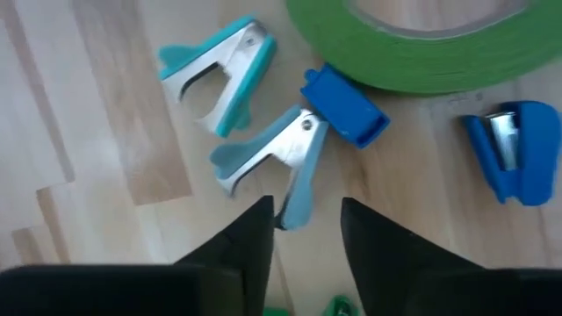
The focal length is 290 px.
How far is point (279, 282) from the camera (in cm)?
16.1
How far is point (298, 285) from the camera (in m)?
0.158
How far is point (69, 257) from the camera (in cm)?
21.1
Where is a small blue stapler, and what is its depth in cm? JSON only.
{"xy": [514, 149], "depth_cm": 10.5}
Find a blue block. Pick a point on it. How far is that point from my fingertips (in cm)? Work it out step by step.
Where the fingertips would meet: at (309, 208), depth ≈ 10.9 cm
Blue block: at (344, 107), depth ≈ 11.2 cm
Forward = object depth - fingertip depth = 11.2 - 10.9 = 0.3 cm
Right of the fingertips ≈ 1.4 cm
Down from the fingertips ≈ -3.9 cm
Distance = √(forward² + right² + down²) = √(0.3² + 1.4² + (-3.9)²) = 4.2 cm
